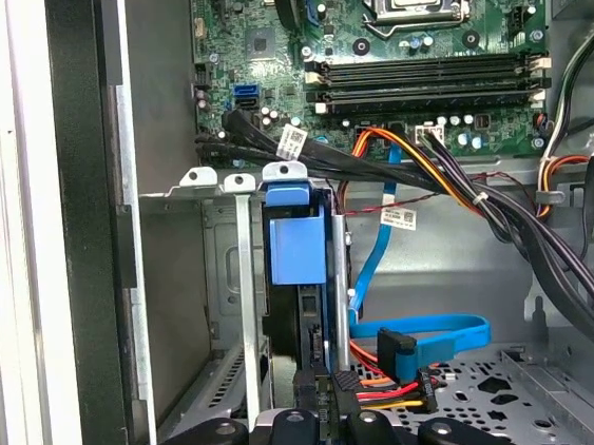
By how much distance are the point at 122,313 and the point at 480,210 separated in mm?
196

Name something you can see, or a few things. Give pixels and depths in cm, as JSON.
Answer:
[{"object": "blue-railed disk", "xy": [320, 324], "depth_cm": 17.3}]

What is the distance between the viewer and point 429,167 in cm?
24.4

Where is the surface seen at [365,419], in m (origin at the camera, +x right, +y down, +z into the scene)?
(0.019, 0.054, 0.113)

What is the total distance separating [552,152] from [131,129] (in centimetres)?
26.3

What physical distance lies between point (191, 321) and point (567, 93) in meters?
0.299

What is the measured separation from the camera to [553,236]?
222mm

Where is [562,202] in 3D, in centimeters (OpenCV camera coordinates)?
(16.8, -1.2, 26.1)

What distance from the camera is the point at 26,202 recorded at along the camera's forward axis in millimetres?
343

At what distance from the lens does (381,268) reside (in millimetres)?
322

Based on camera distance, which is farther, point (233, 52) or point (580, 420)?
point (233, 52)

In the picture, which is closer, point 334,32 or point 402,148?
point 402,148

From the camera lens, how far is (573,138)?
0.293 metres

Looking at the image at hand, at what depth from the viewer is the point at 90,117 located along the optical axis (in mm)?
151

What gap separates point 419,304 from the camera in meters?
0.321

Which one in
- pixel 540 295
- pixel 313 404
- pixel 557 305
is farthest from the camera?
pixel 540 295

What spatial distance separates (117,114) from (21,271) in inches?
10.37

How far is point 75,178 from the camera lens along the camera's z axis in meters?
0.153
